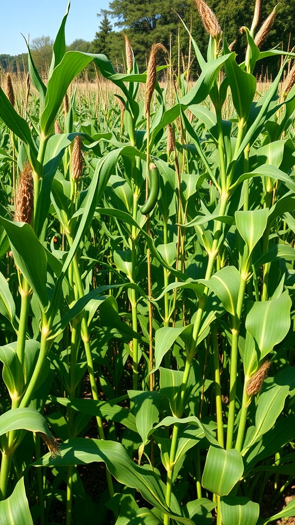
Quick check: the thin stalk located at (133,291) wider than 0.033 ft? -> Yes
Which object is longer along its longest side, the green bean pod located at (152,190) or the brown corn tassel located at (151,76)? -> Looks like the brown corn tassel.
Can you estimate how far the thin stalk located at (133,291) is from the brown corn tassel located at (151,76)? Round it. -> The distance is about 3 ft.
